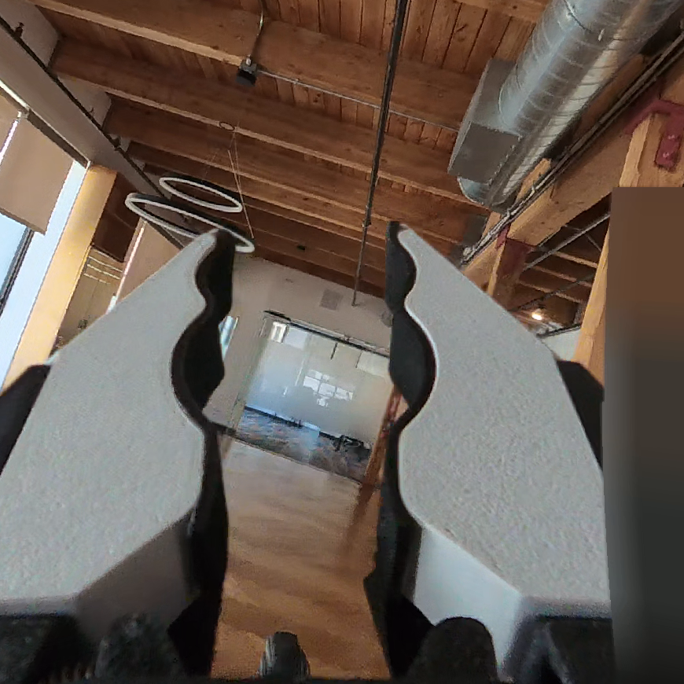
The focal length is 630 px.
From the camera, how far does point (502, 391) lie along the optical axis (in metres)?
0.090

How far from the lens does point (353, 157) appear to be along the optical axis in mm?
4892

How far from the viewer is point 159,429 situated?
0.083m

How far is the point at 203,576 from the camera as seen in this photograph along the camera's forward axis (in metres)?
0.077

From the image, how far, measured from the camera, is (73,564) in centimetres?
6.8

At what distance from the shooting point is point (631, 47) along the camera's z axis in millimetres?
2054
